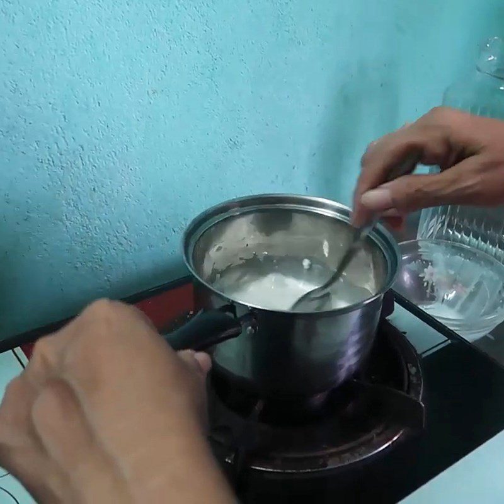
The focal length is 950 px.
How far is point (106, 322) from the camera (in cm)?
52.1
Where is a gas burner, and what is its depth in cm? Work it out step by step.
Location: (322, 417)
Endpoints: (214, 449), (420, 389)
Apparent size = √((420 - 214)² + (449 - 389)²) = 215 px
Physical size ≈ 14.9 cm
Distance from the camera = focal length × physical size / apparent size = 950 × 14.9 / 215 = 65.8 cm
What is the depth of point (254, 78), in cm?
77.4
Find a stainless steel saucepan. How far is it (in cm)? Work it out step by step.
Location: (269, 281)
Endpoints: (184, 244), (373, 336)
Apparent size = √((373 - 184)² + (336 - 244)²) = 210 px
Physical size ≈ 15.7 cm
Distance from the camera = focal length × physical size / apparent size = 950 × 15.7 / 210 = 71.0 cm
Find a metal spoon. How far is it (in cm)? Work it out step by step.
Location: (355, 246)
Endpoints: (307, 311), (416, 151)
Apparent size = √((416 - 307)² + (311 - 151)²) = 194 px
Physical size ≈ 14.9 cm
Distance from the camera = focal length × physical size / apparent size = 950 × 14.9 / 194 = 73.0 cm
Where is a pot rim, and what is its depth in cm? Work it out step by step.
Location: (288, 204)
Endpoints: (188, 225), (399, 255)
Apparent size = √((399 - 188)² + (255 - 225)²) = 213 px
Physical size ≈ 16.2 cm
Distance from the camera = focal length × physical size / apparent size = 950 × 16.2 / 213 = 72.3 cm
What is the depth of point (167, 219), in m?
0.783
